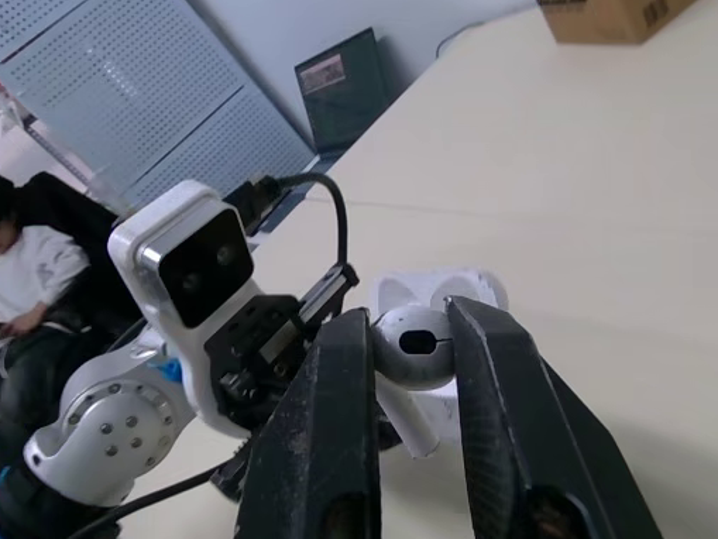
Find the distance between the spot at pixel (193,392) and the camera.
Options: 22.8 centimetres | 93.5 centimetres | 36.5 centimetres | 58.4 centimetres

22.8 centimetres

Pick the nearer of the white earbud at (412,350) and the spot at pixel (143,407).
Options: the white earbud at (412,350) | the spot at pixel (143,407)

the white earbud at (412,350)

Range to the spot at pixel (487,347)?
Options: 2.1 centimetres | 14.9 centimetres | 7.7 centimetres | 4.0 centimetres

7.7 centimetres

What's the camera's distance to the spot at pixel (243,251)?
Options: 14.9 centimetres | 53.7 centimetres | 35.0 centimetres | 22.8 centimetres

22.8 centimetres

how much further is the spot at pixel (6,504) than the spot at pixel (405,383) from the cam
Options: 28.2 centimetres | 16.6 centimetres | 47.8 centimetres | 81.1 centimetres

16.6 centimetres

Need depth of the spot at pixel (62,57) from the camera.
Options: 120.1 centimetres | 437.8 centimetres | 229.3 centimetres

120.1 centimetres

